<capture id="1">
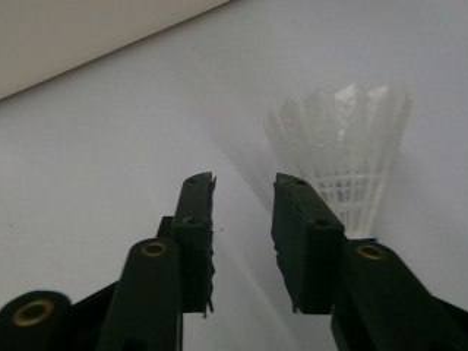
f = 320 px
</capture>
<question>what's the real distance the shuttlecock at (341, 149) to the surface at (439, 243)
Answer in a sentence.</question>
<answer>The actual distance between the shuttlecock at (341, 149) and the surface at (439, 243) is close to 8.1 cm.</answer>
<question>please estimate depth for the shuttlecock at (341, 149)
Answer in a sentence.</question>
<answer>The camera's distance to the shuttlecock at (341, 149) comes out to 11.8 cm.</answer>
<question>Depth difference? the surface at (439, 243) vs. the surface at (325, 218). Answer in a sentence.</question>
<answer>The surface at (439, 243) sits deeper in the scene than the surface at (325, 218), by 7.6 cm.</answer>
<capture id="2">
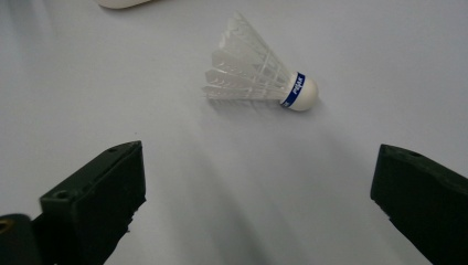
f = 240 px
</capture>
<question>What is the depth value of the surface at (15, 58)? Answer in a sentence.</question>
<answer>By my estimate, the surface at (15, 58) is 21.8 cm from the camera.</answer>
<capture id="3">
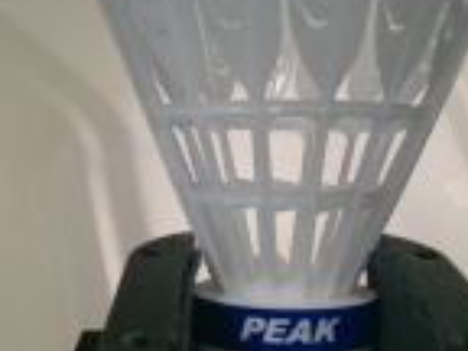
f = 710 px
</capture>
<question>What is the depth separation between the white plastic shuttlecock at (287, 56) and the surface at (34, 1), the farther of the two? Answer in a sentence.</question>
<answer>Taking the white plastic shuttlecock at (287, 56) as the reference, the surface at (34, 1) is farther away by 21.5 cm.</answer>
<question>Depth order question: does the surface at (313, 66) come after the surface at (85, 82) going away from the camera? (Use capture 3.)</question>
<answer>Nope</answer>
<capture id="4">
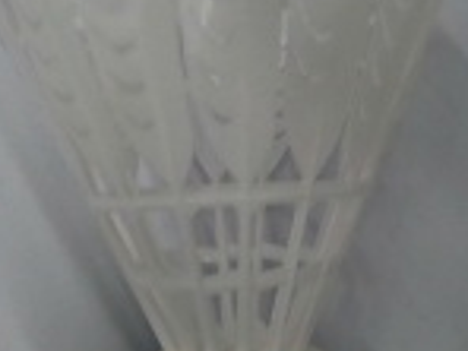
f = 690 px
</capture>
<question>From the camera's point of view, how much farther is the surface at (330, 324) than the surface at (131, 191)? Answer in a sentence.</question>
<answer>Depth-wise, the surface at (330, 324) exceeds the surface at (131, 191) by 2.4 cm.</answer>
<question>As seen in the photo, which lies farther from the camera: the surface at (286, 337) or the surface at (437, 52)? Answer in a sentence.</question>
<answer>Comparing the surface at (286, 337) with the surface at (437, 52), the object at greater depth is the surface at (437, 52).</answer>
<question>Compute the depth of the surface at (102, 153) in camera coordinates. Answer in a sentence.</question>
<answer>The picture puts the surface at (102, 153) at a depth of 8.8 cm.</answer>
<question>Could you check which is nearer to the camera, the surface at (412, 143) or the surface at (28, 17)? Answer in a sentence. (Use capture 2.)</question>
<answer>Between the surface at (28, 17) and the surface at (412, 143), the nearer to the camera turns out to be the surface at (412, 143).</answer>
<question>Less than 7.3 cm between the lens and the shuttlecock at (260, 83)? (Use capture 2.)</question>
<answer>Nope</answer>
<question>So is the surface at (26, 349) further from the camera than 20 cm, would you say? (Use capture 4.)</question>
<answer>Nope</answer>
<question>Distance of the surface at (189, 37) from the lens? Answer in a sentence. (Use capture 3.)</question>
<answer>The surface at (189, 37) sits 7.1 cm from the camera.</answer>
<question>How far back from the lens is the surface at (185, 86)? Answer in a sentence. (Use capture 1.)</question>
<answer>Looking through the camera, the surface at (185, 86) is about 19.4 cm away.</answer>
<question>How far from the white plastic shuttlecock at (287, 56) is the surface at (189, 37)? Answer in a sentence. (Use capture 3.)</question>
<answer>Going straight from the surface at (189, 37) to the white plastic shuttlecock at (287, 56) covers 1.0 cm.</answer>
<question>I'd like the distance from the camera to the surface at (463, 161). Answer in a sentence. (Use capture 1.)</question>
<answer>Looking through the camera, the surface at (463, 161) is about 17.5 cm away.</answer>
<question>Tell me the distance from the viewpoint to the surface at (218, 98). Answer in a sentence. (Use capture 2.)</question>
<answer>The picture puts the surface at (218, 98) at a depth of 17.2 cm.</answer>
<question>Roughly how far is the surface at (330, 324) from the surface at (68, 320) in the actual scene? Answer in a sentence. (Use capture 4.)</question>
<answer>The actual distance between the surface at (330, 324) and the surface at (68, 320) is close to 4.5 cm.</answer>
